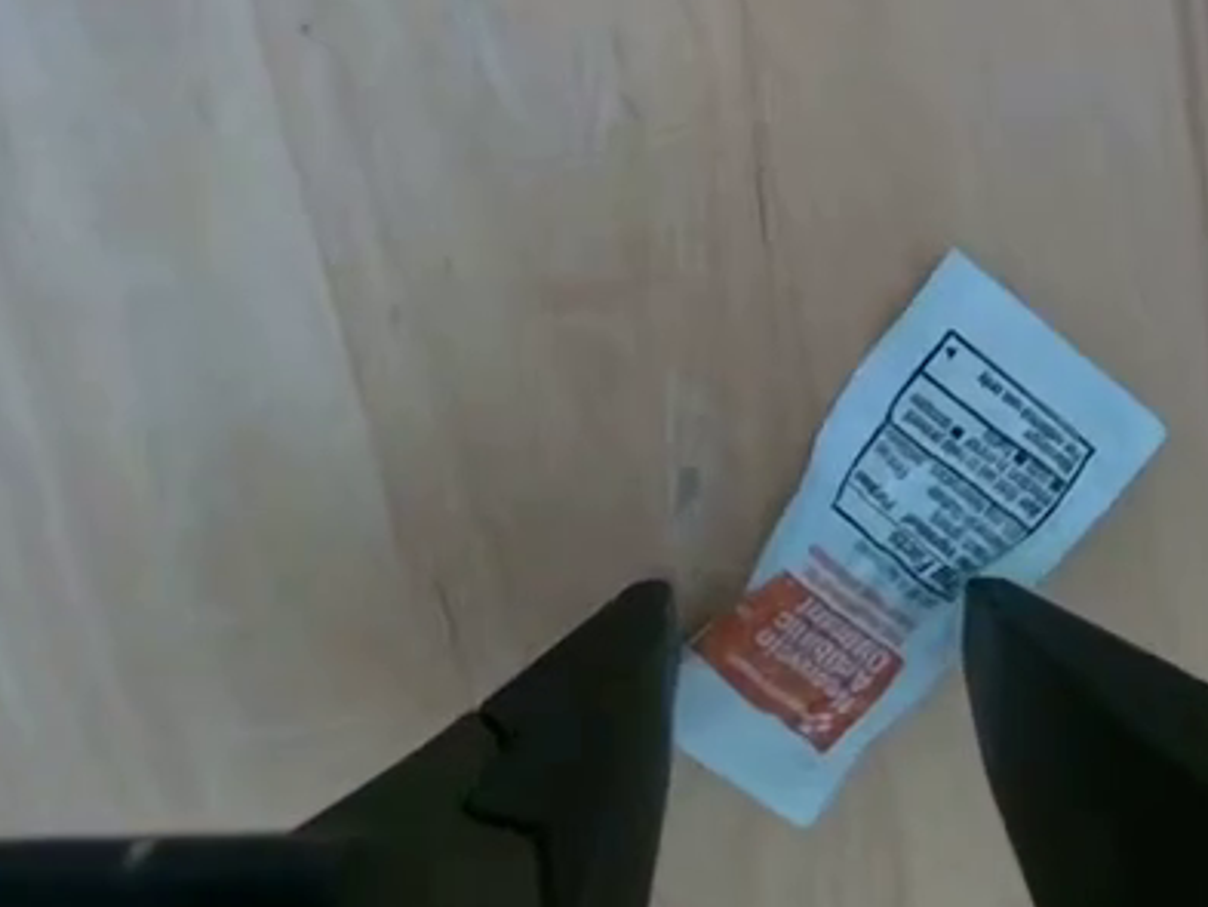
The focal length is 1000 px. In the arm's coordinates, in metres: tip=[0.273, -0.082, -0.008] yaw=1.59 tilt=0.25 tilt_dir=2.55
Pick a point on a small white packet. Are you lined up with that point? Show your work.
Small white packet: pixel (988, 444)
Going straight down, the gripper lands at: (810, 614)
Offset right in the image ≈ 0.018 m
Offset up in the image ≈ 0.019 m
Image right, in the arm's axes = (cos(yaw), sin(yaw)) = (cos(1.59), sin(1.59)) = (-0.019, 1.000)
Image up, in the arm's axes = (-sin(yaw), cos(yaw)) = (-1.000, -0.019)
Move = offset right × image right + offset up × image up = 0.018 × (-0.019, 1.000) + 0.019 × (-1.000, -0.019) = (-0.019, 0.018) m
Goal = tip + move = (0.273, -0.082) + (-0.019, 0.018) = (0.254, -0.064) m
Distance to move = √((-0.019)² + 0.018²) = 0.026 m
Lined up (within 0.02 m)? 0.026 ≥ 0.02, so no
